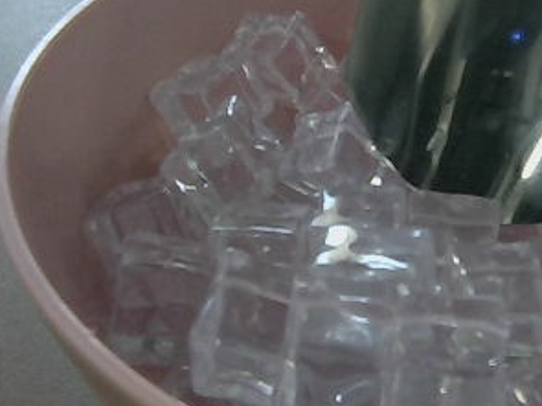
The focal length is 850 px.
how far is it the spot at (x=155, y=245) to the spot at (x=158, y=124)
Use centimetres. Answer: ~4.2 centimetres
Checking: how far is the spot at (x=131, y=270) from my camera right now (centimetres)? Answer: ~20.6 centimetres
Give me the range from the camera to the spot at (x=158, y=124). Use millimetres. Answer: ~237 millimetres
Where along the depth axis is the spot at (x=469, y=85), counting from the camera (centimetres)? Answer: ~19.6 centimetres
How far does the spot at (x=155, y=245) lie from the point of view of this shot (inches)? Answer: ~8.3 inches
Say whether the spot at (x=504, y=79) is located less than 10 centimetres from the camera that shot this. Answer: No
